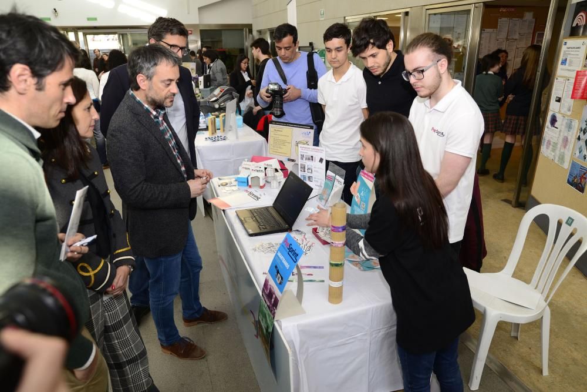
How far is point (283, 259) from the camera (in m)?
1.278
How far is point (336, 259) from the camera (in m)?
1.319
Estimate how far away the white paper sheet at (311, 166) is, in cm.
226.8
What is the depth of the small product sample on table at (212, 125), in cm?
402.7
